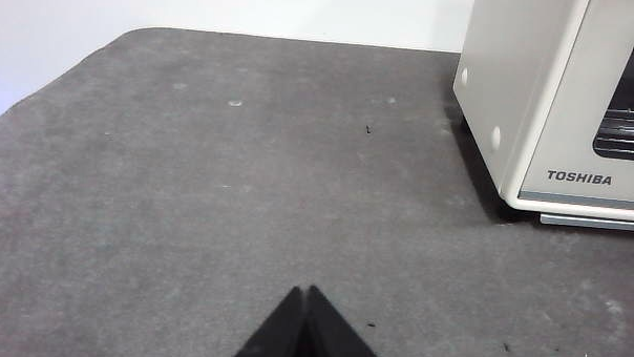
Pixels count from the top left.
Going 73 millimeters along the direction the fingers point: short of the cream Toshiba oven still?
yes
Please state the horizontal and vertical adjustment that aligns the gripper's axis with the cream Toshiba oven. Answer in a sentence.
Shift 139 millimeters right and 29 millimeters up.
